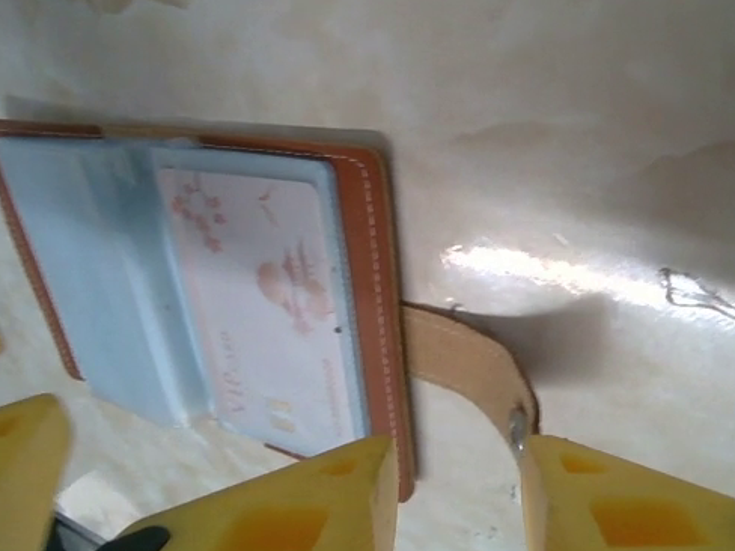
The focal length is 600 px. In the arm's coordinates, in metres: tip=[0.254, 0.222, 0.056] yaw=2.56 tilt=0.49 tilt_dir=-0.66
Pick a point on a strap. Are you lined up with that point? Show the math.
Strap: at (464, 354)
Spot straight below the gripper: (560, 322)
Error right in the image: about -0.023 m
Error up in the image: about -0.015 m
Image right, in the arm's axes = (cos(yaw), sin(yaw)) = (cos(2.56), sin(2.56)) = (-0.836, 0.549)
Image up, in the arm's axes = (-sin(yaw), cos(yaw)) = (-0.549, -0.836)
Move = error right * image right + error up * image up = -0.023 * (-0.836, 0.549) + (-0.015) * (-0.549, -0.836) = (0.027, 0.000) m
Goal = tip + move = (0.254, 0.222) + (0.027, 0.000) = (0.281, 0.222) m
Length of the move = sqrt(0.027^2 + 0.000^2) = 0.027 m
Lined up (within 0.02 m)? 0.027 >= 0.02, so no
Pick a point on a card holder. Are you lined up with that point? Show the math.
Card holder: at (378, 264)
Spot straight below the gripper: (560, 322)
Error right in the image: about -0.044 m
Error up in the image: about 0.007 m
Image right, in the arm's axes = (cos(yaw), sin(yaw)) = (cos(2.56), sin(2.56)) = (-0.836, 0.549)
Image up, in the arm's axes = (-sin(yaw), cos(yaw)) = (-0.549, -0.836)
Move = error right * image right + error up * image up = -0.044 * (-0.836, 0.549) + 0.007 * (-0.549, -0.836) = (0.033, -0.030) m
Goal = tip + move = (0.254, 0.222) + (0.033, -0.030) = (0.287, 0.192) m
Length of the move = sqrt(0.033^2 + (-0.030)^2) = 0.045 m
Lined up (within 0.02 m)? 0.045 >= 0.02, so no
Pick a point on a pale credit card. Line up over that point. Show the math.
Pale credit card: at (268, 309)
Spot straight below the gripper: (560, 322)
Error right in the image: about -0.078 m
Error up in the image: about -0.012 m (measured in the arm's xy plane; from this camera angle, the point appears above the landing spot)
Image right, in the arm's axes = (cos(yaw), sin(yaw)) = (cos(2.56), sin(2.56)) = (-0.836, 0.549)
Image up, in the arm's axes = (-sin(yaw), cos(yaw)) = (-0.549, -0.836)
Move = error right * image right + error up * image up = -0.078 * (-0.836, 0.549) + (-0.012) * (-0.549, -0.836) = (0.072, -0.033) m
Goal = tip + move = (0.254, 0.222) + (0.072, -0.033) = (0.326, 0.189) m
Length of the move = sqrt(0.072^2 + (-0.033)^2) = 0.079 m
Lined up to begin with (within 0.02 m)? 0.079 >= 0.02, so no
